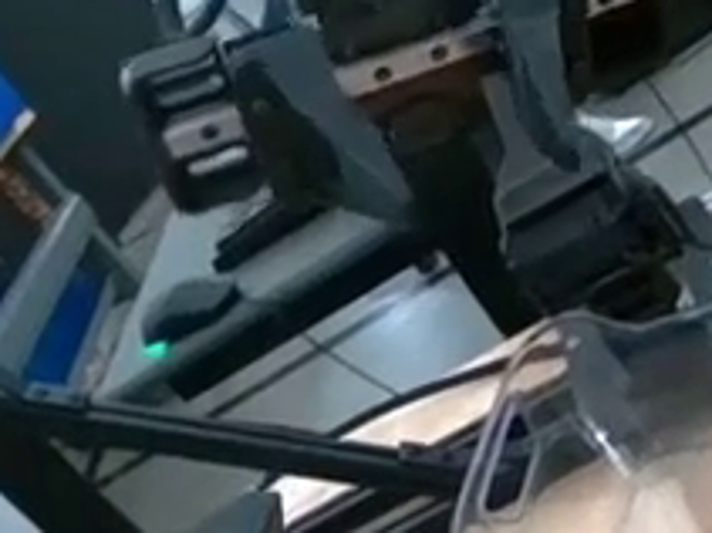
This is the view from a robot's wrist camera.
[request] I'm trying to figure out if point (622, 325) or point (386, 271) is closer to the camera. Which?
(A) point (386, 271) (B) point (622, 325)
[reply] B
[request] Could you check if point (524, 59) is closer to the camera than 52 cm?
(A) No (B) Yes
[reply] B
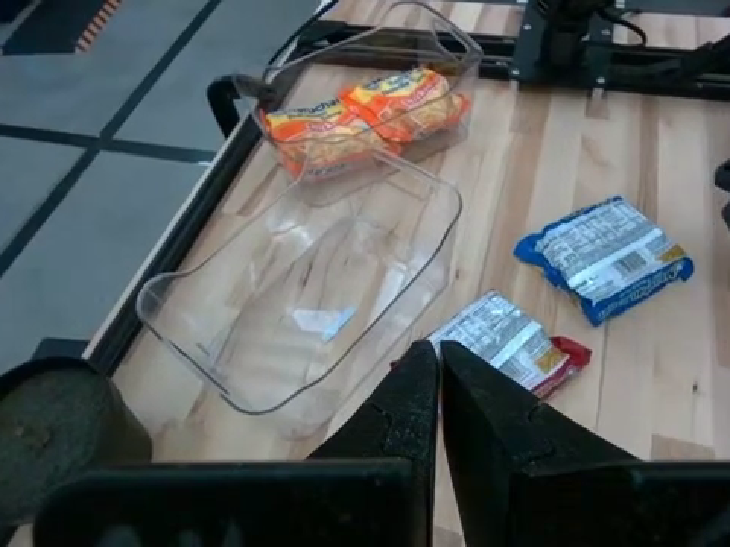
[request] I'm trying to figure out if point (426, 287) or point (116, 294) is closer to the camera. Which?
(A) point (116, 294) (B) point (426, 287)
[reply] B
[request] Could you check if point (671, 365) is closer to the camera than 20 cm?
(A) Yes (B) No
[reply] B
